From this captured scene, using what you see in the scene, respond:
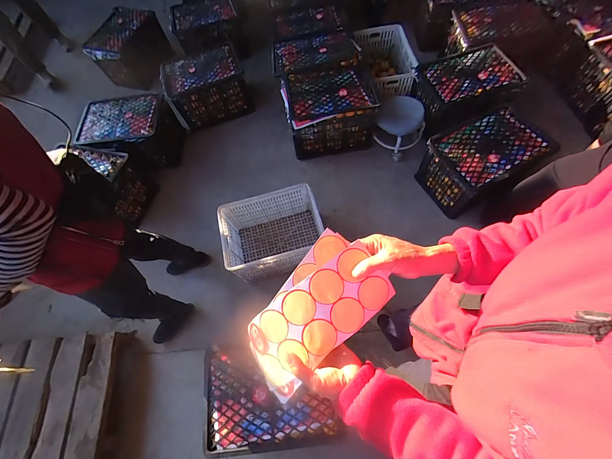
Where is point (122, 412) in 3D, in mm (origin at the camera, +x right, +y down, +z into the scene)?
(-872, 869, 1293)

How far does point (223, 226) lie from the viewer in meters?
1.398

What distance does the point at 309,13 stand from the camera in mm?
2173

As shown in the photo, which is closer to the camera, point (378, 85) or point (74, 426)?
point (74, 426)

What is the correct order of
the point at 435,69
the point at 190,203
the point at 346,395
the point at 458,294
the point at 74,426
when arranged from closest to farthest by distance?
1. the point at 346,395
2. the point at 458,294
3. the point at 74,426
4. the point at 435,69
5. the point at 190,203

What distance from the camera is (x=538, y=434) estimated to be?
19.4cm

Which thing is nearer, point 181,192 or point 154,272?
point 154,272

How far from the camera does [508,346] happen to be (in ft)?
0.848

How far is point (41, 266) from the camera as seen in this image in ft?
2.135

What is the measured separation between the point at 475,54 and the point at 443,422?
2.124m

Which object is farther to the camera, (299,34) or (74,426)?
(299,34)

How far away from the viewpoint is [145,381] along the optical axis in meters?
1.392

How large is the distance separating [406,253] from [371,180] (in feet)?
4.792

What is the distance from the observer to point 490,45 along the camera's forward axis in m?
1.786

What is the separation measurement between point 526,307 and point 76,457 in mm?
1767

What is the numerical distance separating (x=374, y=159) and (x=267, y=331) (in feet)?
5.227

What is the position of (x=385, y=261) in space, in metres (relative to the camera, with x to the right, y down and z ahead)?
(0.113, 0.046, 0.386)

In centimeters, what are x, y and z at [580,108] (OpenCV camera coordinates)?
(185.5, -81.7, 182.6)

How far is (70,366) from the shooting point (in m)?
1.308

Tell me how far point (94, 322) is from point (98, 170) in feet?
2.937

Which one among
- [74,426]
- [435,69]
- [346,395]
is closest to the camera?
[346,395]

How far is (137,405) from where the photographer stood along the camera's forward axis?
1336 mm

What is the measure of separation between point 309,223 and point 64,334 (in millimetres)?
1463
